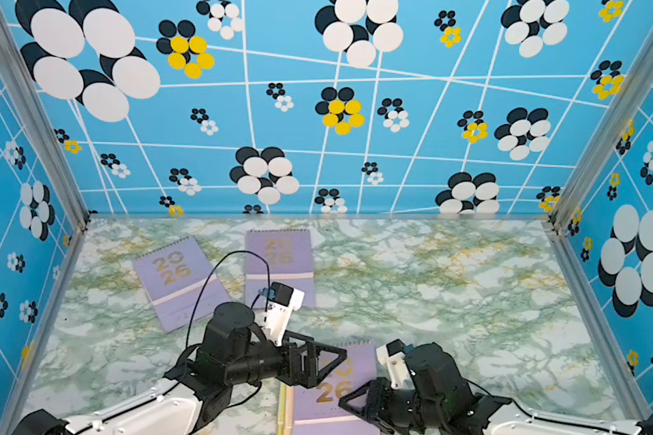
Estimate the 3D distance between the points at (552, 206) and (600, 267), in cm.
20.4
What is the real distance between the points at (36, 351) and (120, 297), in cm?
20.4
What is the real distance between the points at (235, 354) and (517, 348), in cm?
61.6
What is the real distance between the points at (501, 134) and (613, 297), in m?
0.423
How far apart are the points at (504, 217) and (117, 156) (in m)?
0.941
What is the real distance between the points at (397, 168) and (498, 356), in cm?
47.2
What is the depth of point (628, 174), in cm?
102.9
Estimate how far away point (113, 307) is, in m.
1.068
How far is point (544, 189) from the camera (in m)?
1.204
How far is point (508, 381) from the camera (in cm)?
95.7
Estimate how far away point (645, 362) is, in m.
0.966
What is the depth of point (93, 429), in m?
0.488
